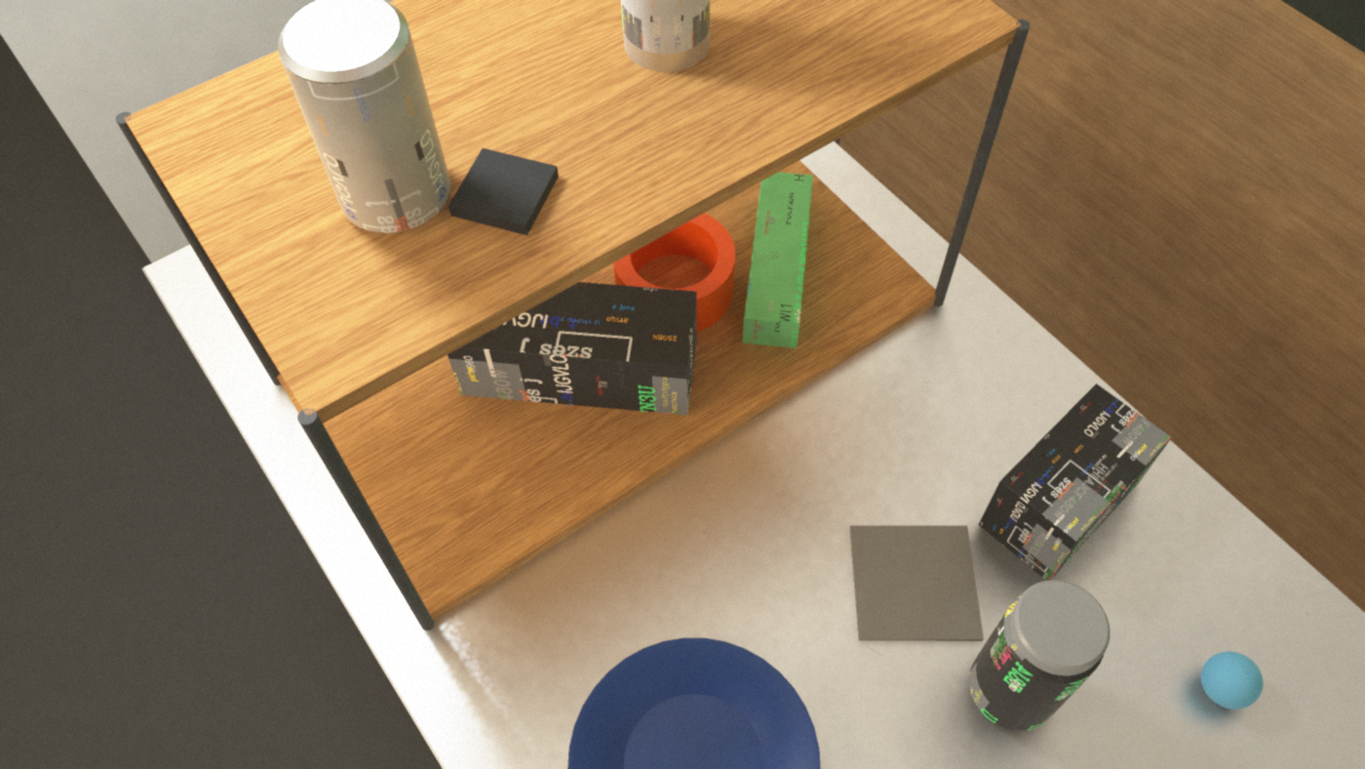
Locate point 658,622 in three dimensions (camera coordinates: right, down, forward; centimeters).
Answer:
(-1.8, 18.0, 84.0)

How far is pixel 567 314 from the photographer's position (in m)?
0.889

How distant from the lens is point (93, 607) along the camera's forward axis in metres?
1.689

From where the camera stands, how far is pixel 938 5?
750mm

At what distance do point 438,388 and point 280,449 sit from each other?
139 millimetres

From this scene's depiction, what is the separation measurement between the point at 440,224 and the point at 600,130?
4.67 inches

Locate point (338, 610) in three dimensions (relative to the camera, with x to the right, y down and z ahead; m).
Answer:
(-0.522, 0.343, 1.682)

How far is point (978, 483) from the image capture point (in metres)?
0.900

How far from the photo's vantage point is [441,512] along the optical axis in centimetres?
87.7

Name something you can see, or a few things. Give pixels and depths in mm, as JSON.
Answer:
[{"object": "jar", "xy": [1038, 654], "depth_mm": 685}, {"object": "tile", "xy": [915, 584], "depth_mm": 850}]

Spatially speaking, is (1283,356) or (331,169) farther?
(1283,356)

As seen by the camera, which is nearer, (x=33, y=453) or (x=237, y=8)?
(x=237, y=8)

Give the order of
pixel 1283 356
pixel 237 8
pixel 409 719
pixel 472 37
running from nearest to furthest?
pixel 472 37 < pixel 1283 356 < pixel 237 8 < pixel 409 719

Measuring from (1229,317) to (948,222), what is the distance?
433 millimetres

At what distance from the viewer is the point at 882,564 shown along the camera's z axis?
0.858 meters

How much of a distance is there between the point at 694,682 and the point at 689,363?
0.249 metres

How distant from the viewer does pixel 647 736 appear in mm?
790

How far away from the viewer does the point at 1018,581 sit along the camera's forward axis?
0.854 metres
